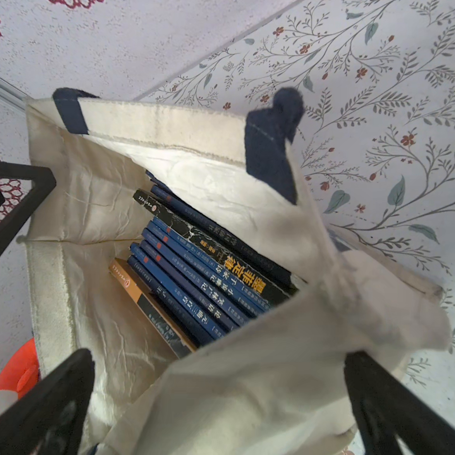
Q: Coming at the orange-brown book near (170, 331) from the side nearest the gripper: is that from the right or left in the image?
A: Right.
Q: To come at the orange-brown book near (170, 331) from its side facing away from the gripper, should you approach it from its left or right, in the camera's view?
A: Left.
